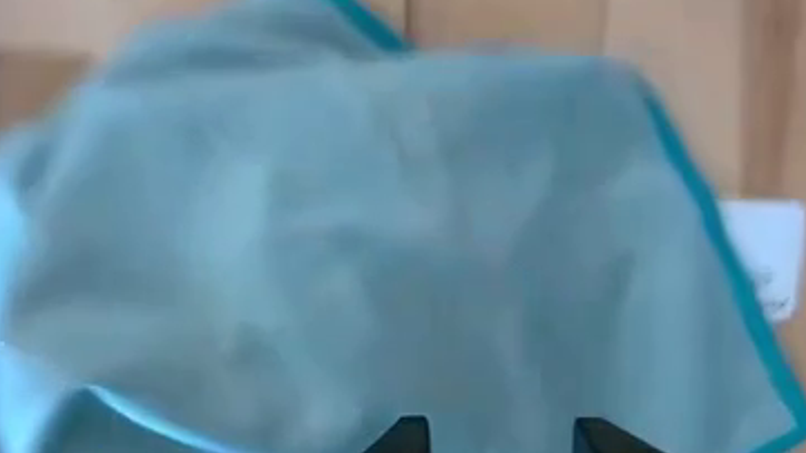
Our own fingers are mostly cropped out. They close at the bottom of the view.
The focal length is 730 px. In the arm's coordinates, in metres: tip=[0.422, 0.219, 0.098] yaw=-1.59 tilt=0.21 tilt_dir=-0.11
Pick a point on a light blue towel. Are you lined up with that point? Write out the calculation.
Light blue towel: pixel (336, 233)
Going straight down, the gripper lands at: (469, 339)
Gap right in the picture ≈ -0.038 m
Gap up in the picture ≈ 0.030 m
Picture right, in the arm's axes = (cos(yaw), sin(yaw)) = (cos(-1.59), sin(-1.59)) = (-0.019, -1.000)
Picture up, in the arm's axes = (-sin(yaw), cos(yaw)) = (1.000, -0.019)
Move = gap right × picture right + gap up × picture up = -0.038 × (-0.019, -1.000) + 0.030 × (1.000, -0.019) = (0.031, 0.037) m
New position = tip + move = (0.422, 0.219) + (0.031, 0.037) = (0.453, 0.256) m
Length of the move = √(0.031² + 0.037²) = 0.048 m
Lined up (within 0.02 m)? 0.048 ≥ 0.02, so no
